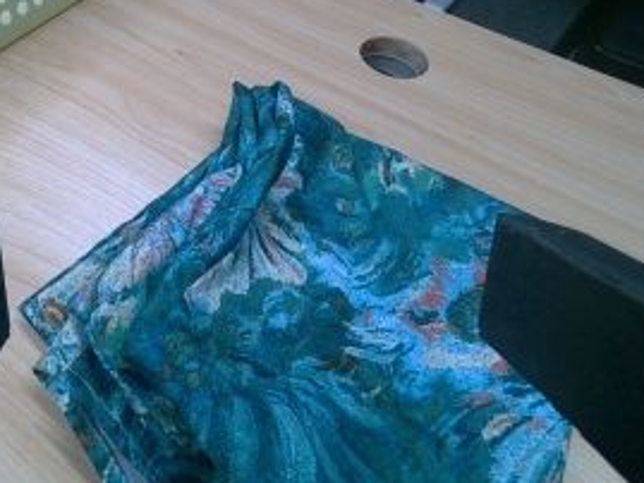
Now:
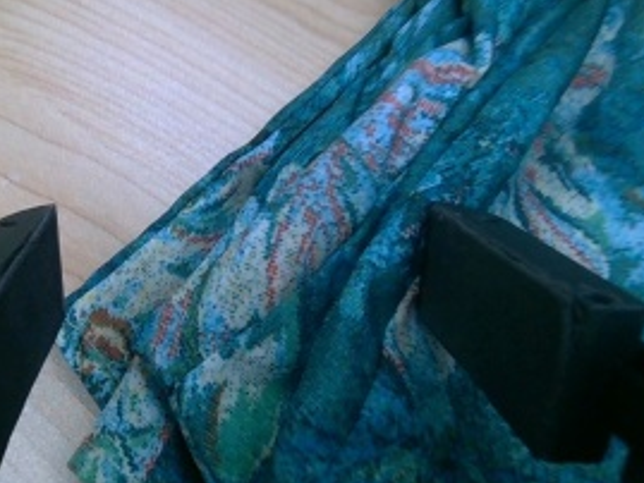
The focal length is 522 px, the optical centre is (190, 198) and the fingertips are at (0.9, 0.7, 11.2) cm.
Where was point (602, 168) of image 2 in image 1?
[308, 229]
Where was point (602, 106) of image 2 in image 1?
[304, 198]
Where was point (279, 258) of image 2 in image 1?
[136, 261]
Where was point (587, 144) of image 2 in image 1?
[300, 216]
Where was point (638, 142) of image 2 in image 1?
[325, 217]
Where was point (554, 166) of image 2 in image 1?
[280, 225]
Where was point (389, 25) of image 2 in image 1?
[208, 160]
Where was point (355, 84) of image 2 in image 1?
[188, 189]
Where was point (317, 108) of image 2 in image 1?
[168, 201]
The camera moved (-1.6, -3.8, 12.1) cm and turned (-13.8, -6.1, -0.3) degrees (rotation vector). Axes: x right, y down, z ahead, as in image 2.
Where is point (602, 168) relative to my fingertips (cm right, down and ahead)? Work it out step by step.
In image 1: (308, 229)
Lens distortion: small
Without the rotation = (308, 229) rotated by (13.8, 6.1, 0.3) degrees = (371, 102)
Shift in x = 371 − 602 = -231 px
Pixels from centre = 371 − 190 = 181 px
Depth = (focal length × move right − pixels from centre × move ahead) / shift = (522 × (-1.6) − 181 × 12.1) / (-231) = (-835.2 − 2190.1) / (-231) = -3025.3 / (-231) = 13.1 cm
Right of the camera = (x − centre x) × depth / focal length = (602 − 190) × 13.1 / 522 = 10.3 cm
Down from the camera = (y − centre y) × depth / focal length = (168 − 198) × 13.1 / 522 = -0.8 cm
From the fingertips = (right, down, depth) − fingertips = (10.3, -0.8, 13.1) − (0.9, 0.7, 11.2) = (9.4, -1.5, 1.9) cm
Between the fingers? no
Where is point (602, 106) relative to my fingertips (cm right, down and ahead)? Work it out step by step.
In image 1: (304, 198)
Lens distortion: small
Without the rotation = (304, 198) rotated by (13.8, 6.1, 0.3) degrees = (369, 68)
Shift in x = 369 − 602 = -233 px
Pixels from centre = 369 − 190 = 179 px
Depth = (focal length × move right − pixels from centre × move ahead) / shift = (522 × (-1.6) − 179 × 12.1) / (-233) = (-835.2 − 2165.9) / (-233) = -3001.1 / (-233) = 12.9 cm
Right of the camera = (x − centre x) × depth / focal length = (602 − 190) × 12.9 / 522 = 10.2 cm
Down from the camera = (y − centre y) × depth / focal length = (106 − 198) × 12.9 / 522 = -2.3 cm
From the fingertips = (right, down, depth) − fingertips = (10.2, -2.3, 12.9) − (0.9, 0.7, 11.2) = (9.3, -3.0, 1.7) cm
Between the fingers? no
